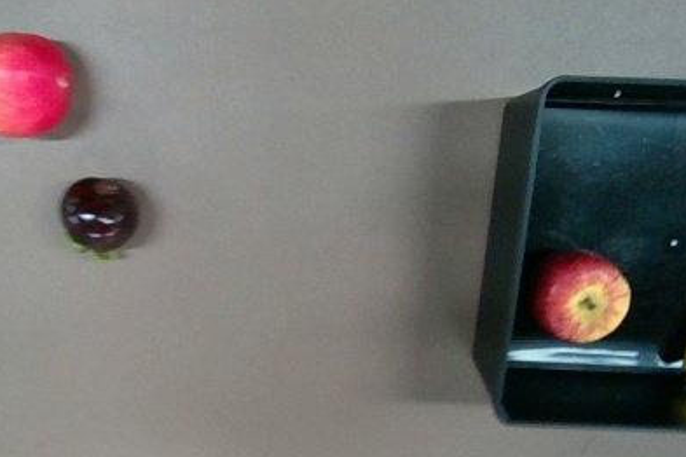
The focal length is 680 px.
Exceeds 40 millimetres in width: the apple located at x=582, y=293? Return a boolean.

True

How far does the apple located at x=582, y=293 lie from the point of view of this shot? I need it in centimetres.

~49.9 centimetres.

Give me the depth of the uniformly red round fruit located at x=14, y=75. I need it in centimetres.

~46.9 centimetres.

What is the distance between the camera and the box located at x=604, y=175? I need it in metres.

~0.536 metres.

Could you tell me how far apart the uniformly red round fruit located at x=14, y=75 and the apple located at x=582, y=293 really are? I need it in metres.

~0.438 metres.

